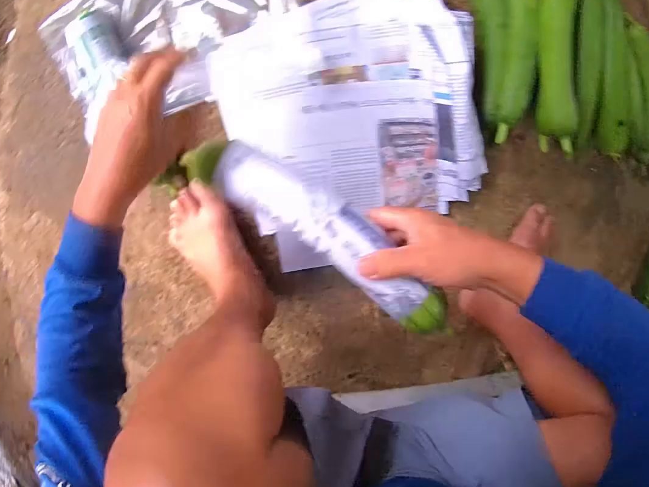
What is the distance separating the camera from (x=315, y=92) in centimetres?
49.7

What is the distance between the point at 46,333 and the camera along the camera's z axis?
10.62 inches

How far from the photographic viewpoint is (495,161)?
591 mm

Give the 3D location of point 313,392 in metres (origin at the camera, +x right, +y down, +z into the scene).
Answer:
(-0.011, 0.148, 0.351)

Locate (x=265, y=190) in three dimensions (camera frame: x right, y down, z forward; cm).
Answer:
(-5.8, -5.2, 36.2)

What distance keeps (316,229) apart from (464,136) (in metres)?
0.274

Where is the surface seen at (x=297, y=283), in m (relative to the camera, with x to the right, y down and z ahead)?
(-0.044, 0.065, 0.619)

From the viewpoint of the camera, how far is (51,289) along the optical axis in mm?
274

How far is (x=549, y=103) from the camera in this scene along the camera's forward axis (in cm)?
42.3

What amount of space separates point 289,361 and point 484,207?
458 mm

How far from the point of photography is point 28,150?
0.458m

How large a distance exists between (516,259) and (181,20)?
506mm

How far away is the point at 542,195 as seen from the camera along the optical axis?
0.616 m

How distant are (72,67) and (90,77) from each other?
0.187ft

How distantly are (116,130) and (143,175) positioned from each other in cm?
4.7

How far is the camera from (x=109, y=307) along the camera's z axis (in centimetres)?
30.4

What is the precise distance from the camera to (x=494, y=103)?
1.557 feet
